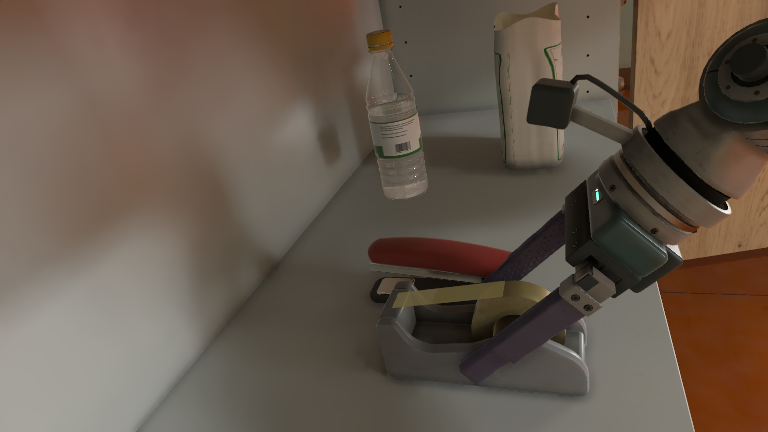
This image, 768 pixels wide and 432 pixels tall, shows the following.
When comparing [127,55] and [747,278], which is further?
[747,278]

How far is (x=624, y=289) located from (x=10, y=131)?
0.385 metres

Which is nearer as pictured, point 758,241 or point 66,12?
point 66,12

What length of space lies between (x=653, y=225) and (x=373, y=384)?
237 millimetres

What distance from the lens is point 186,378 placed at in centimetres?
44.8

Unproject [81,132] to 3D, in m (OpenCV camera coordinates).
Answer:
(-0.217, -0.060, 0.364)

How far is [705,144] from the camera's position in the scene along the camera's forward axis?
0.834ft

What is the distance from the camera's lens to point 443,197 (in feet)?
2.217

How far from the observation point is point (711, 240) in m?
1.028

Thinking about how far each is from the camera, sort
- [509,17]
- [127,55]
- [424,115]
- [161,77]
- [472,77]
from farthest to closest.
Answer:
[424,115], [472,77], [509,17], [161,77], [127,55]

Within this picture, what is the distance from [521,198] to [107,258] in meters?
0.459

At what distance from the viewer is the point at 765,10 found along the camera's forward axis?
2.723 ft

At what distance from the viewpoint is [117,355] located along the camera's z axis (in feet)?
1.278

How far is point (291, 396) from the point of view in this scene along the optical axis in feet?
1.333

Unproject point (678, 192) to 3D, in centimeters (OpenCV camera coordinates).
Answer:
(15.3, -1.2, 26.2)

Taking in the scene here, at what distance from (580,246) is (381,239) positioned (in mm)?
229

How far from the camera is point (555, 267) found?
1.621ft

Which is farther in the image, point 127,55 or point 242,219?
point 242,219

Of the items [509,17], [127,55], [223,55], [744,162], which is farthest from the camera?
[509,17]

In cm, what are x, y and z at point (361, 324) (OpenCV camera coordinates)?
(-2.1, 10.1, 47.1)

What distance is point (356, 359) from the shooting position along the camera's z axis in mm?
430

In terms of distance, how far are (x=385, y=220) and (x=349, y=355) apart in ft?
0.794

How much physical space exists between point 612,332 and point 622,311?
0.094 feet
